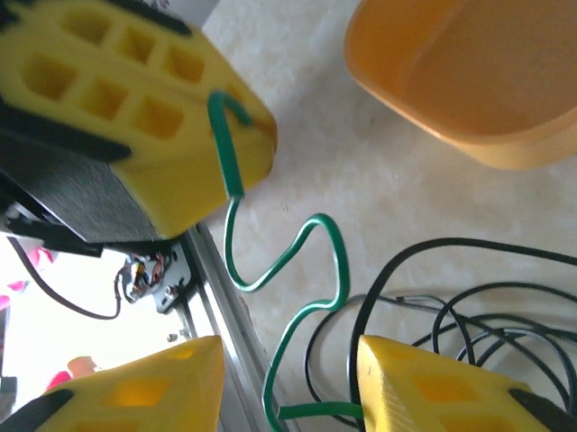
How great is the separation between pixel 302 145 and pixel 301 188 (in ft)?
0.143

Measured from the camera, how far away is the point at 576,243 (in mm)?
183

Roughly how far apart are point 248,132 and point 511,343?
0.184m

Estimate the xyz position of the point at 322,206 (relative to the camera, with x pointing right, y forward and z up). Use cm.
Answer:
(2.8, 29.6, 1.1)

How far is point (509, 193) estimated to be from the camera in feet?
0.685

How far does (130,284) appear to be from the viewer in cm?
43.3

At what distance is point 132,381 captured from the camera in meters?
0.070

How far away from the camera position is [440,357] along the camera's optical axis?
0.251 feet

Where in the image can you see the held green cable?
[227, 157]

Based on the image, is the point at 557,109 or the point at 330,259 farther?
the point at 330,259

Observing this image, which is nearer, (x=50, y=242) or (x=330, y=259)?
(x=330, y=259)

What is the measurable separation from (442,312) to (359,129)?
15.8 centimetres

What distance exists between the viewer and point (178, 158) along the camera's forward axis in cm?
8.1

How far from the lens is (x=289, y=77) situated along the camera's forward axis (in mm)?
367

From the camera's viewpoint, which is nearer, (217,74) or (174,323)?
(217,74)

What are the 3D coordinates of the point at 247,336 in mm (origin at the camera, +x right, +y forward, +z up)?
(-36, 313, -103)

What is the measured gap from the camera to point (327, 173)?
30.2cm

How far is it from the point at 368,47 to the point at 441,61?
58 millimetres
